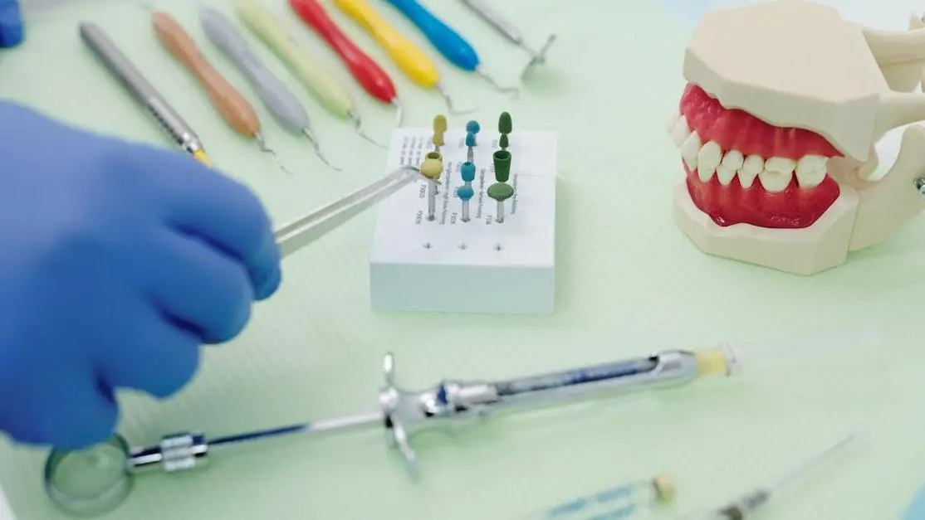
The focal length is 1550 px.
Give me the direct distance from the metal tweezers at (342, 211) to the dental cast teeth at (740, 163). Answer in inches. 5.3 in
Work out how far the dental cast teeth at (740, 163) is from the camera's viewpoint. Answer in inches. 20.5 in
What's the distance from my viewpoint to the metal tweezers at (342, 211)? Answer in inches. 20.2 in
